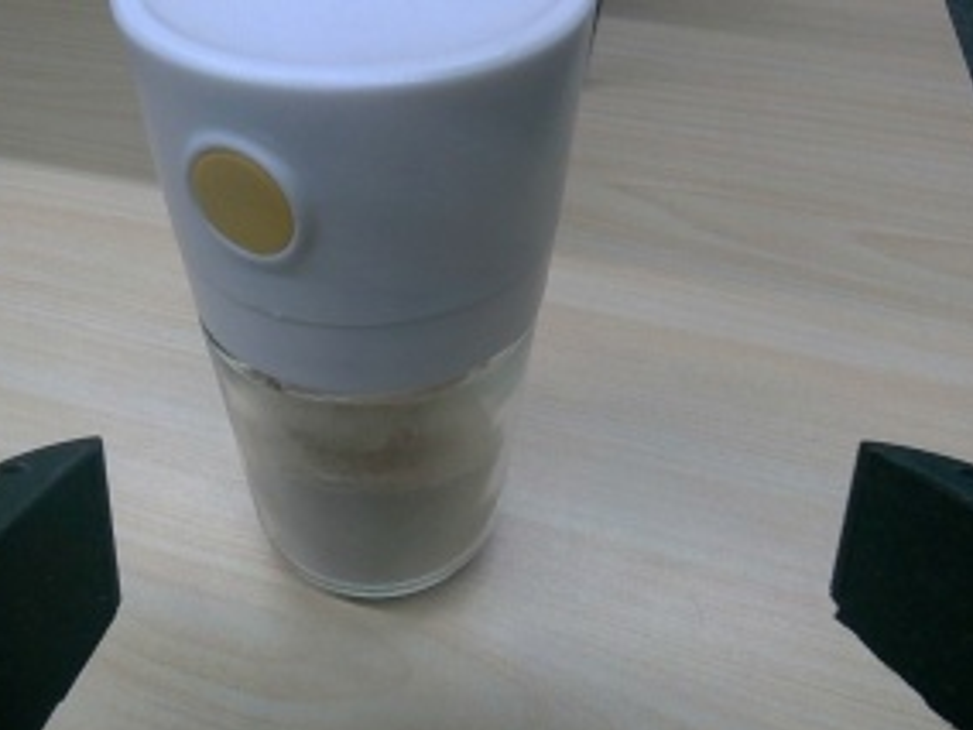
### gripper aperture needed for the yellow disc at x=241, y=197 (centimeters)? Number only.
1.7

### How far from the camera would you say the cup at x=361, y=125 is (centimeters)? Number only.
9.5

